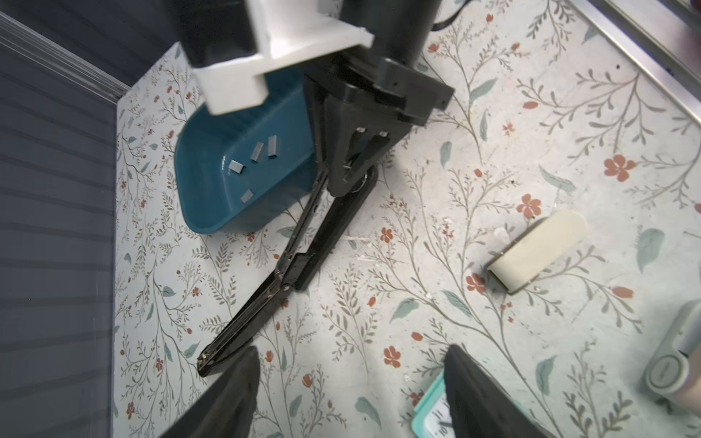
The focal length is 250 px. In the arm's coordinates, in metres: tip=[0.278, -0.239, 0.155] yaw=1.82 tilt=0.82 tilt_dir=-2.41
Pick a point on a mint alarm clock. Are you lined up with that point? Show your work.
Mint alarm clock: pixel (432, 410)
Where the gripper would land, going straight down: (420, 315)
Error right in the picture ≈ 0.009 m
Error up in the picture ≈ -0.058 m
Picture right, in the arm's axes = (cos(yaw), sin(yaw)) = (cos(1.82), sin(1.82)) = (-0.247, 0.969)
Picture up, in the arm's axes = (-sin(yaw), cos(yaw)) = (-0.969, -0.247)
Move = error right × picture right + error up × picture up = 0.009 × (-0.247, 0.969) + (-0.058) × (-0.969, -0.247) = (0.054, 0.023) m
Goal = tip + move = (0.278, -0.239) + (0.054, 0.023) = (0.332, -0.216) m
Length of the move = √(0.054² + 0.023²) = 0.059 m
Lined up (within 0.02 m)? 0.059 ≥ 0.02, so no
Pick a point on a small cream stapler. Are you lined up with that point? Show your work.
Small cream stapler: pixel (539, 250)
Where the gripper would land, going straight down: (420, 315)
Error right in the picture ≈ 0.088 m
Error up in the picture ≈ 0.047 m
Picture right, in the arm's axes = (cos(yaw), sin(yaw)) = (cos(1.82), sin(1.82)) = (-0.247, 0.969)
Picture up, in the arm's axes = (-sin(yaw), cos(yaw)) = (-0.969, -0.247)
Move = error right × picture right + error up × picture up = 0.088 × (-0.247, 0.969) + 0.047 × (-0.969, -0.247) = (-0.067, 0.074) m
Goal = tip + move = (0.278, -0.239) + (-0.067, 0.074) = (0.211, -0.165) m
Length of the move = √((-0.067)² + 0.074²) = 0.100 m
Lined up (within 0.02 m)? 0.100 ≥ 0.02, so no
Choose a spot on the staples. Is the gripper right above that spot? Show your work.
Staples: pixel (257, 152)
Where the gripper would land, going straight down: (420, 315)
Error right in the picture ≈ -0.202 m
Error up in the picture ≈ 0.191 m
Picture right, in the arm's axes = (cos(yaw), sin(yaw)) = (cos(1.82), sin(1.82)) = (-0.247, 0.969)
Picture up, in the arm's axes = (-sin(yaw), cos(yaw)) = (-0.969, -0.247)
Move = error right × picture right + error up × picture up = -0.202 × (-0.247, 0.969) + 0.191 × (-0.969, -0.247) = (-0.135, -0.243) m
Goal = tip + move = (0.278, -0.239) + (-0.135, -0.243) = (0.143, -0.482) m
Length of the move = √((-0.135)² + (-0.243)²) = 0.278 m
Lined up (within 0.02 m)? 0.278 ≥ 0.02, so no
